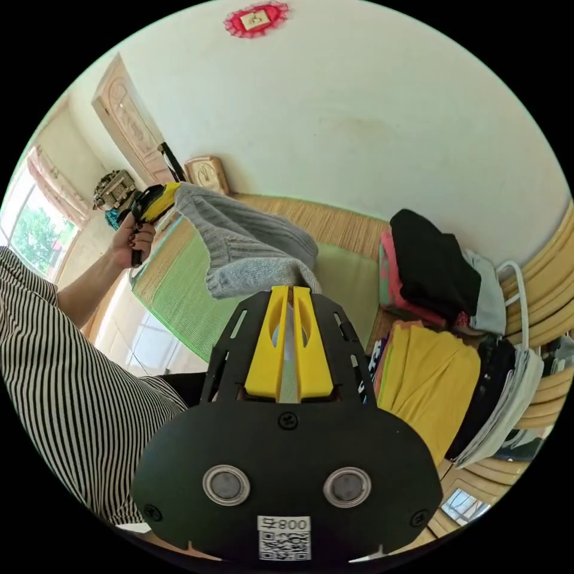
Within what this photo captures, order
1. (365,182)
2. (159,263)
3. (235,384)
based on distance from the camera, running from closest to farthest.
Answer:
(235,384), (365,182), (159,263)

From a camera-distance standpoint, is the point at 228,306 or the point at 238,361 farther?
the point at 228,306

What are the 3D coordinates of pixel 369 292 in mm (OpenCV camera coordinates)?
(307, -1, 598)

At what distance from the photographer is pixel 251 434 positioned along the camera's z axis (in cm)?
4.0

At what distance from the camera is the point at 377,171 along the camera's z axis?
1.776 ft

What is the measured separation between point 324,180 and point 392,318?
694mm

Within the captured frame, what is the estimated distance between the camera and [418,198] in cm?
53.4

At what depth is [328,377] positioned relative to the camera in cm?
6.3

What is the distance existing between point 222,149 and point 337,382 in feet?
3.86

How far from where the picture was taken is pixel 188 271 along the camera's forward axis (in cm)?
78.8

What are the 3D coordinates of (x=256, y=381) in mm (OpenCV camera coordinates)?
(-13, 36, 61)

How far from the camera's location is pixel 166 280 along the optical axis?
793mm

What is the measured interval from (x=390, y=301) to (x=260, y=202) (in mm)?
874

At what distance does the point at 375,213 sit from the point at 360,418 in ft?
2.98

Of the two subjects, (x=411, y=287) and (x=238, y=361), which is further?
(x=411, y=287)

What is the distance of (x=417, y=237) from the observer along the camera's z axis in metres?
0.41

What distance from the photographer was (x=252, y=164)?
77.2 centimetres

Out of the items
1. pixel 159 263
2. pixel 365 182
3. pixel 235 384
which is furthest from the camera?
pixel 159 263

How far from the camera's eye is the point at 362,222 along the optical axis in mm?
750

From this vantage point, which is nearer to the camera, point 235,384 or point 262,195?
point 235,384

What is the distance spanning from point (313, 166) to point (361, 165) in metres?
0.23

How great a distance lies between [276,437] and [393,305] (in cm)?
57.4

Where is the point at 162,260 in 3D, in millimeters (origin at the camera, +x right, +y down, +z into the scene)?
(-796, -201, 875)
